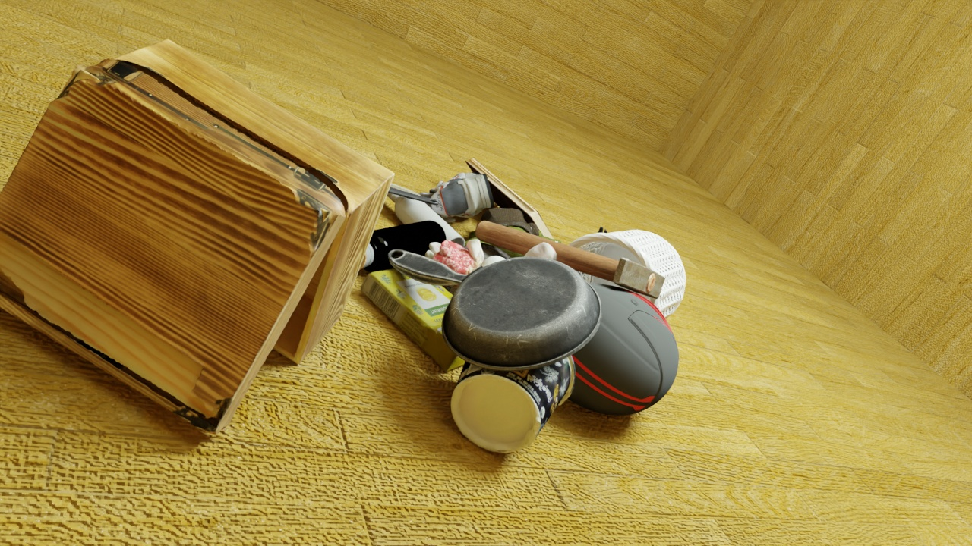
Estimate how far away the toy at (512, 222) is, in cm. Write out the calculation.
Edges: (482, 212), (517, 255)
True span across the view ≈ 10.3 cm
Span in the image = √((517 - 482)² + (255 - 212)²) = 55 px
Focal length ≈ 700 px
Depth = focal length × true span / span in the image = 700 × 10.3 / 55 = 131.1 cm
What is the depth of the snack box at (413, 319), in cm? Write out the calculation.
Edges: (369, 272), (463, 363)
True span across the view ≈ 18.0 cm
Span in the image = √((463 - 369)² + (363 - 272)²) = 131 px
Depth = focal length × true span / span in the image = 700 × 18.0 / 131 = 96.2 cm
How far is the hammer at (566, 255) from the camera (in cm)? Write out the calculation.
Edges: (477, 226), (661, 286)
True span across the view ≈ 29.7 cm
Span in the image = √((661 - 477)² + (286 - 226)²) = 194 px
Depth = focal length × true span / span in the image = 700 × 29.7 / 194 = 107.2 cm
